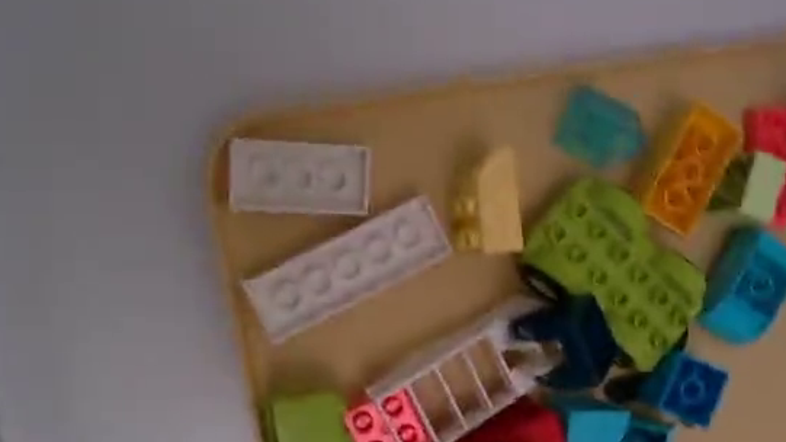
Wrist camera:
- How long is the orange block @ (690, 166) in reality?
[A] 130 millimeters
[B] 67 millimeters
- B
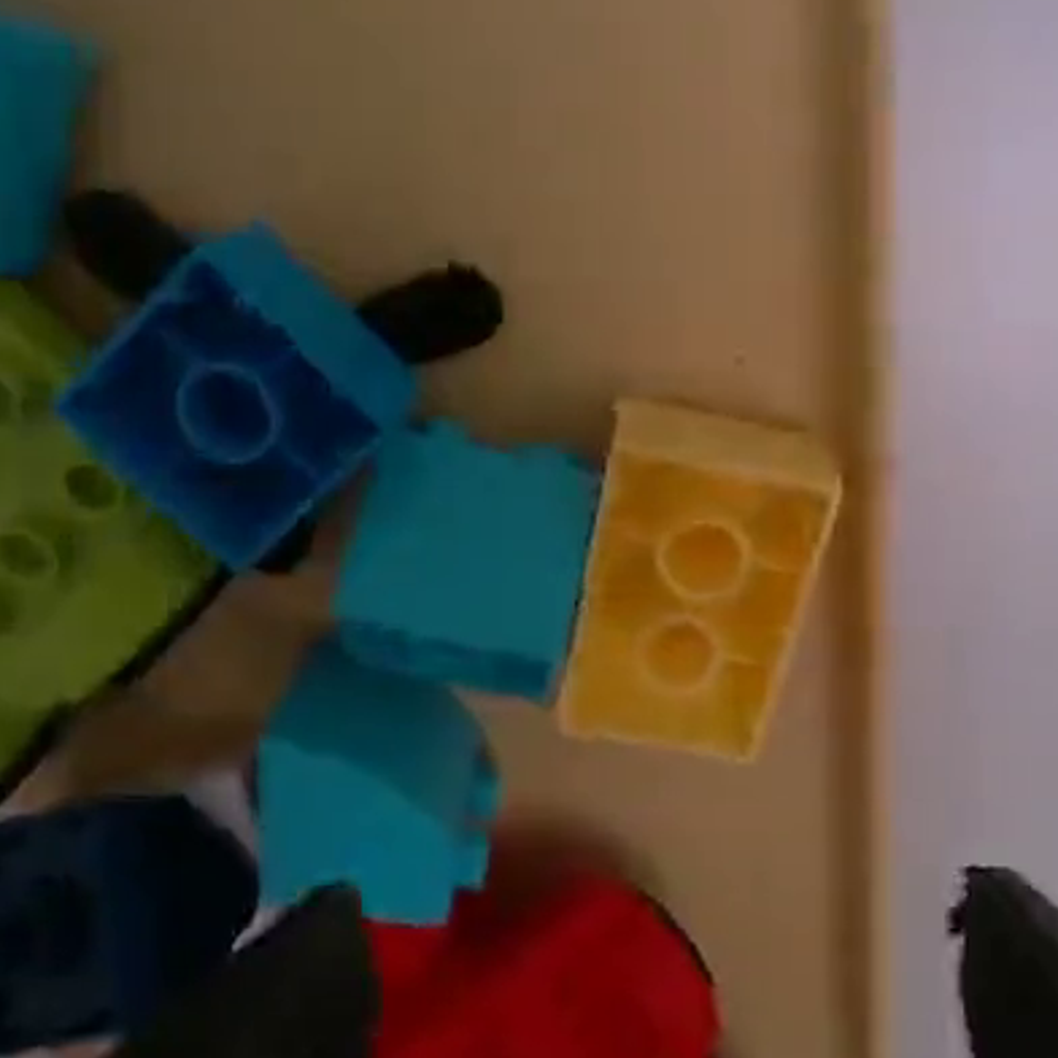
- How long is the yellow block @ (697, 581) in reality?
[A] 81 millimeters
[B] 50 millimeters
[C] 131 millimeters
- B
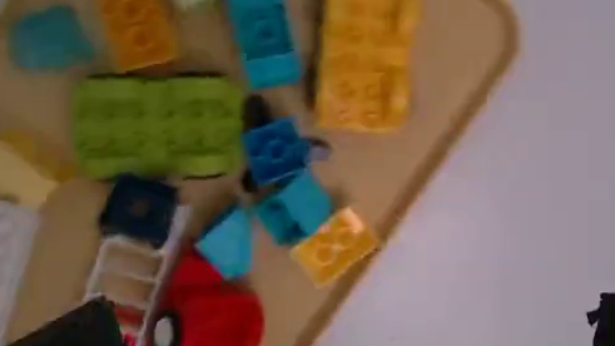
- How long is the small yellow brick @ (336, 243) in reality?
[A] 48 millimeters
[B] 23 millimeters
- A
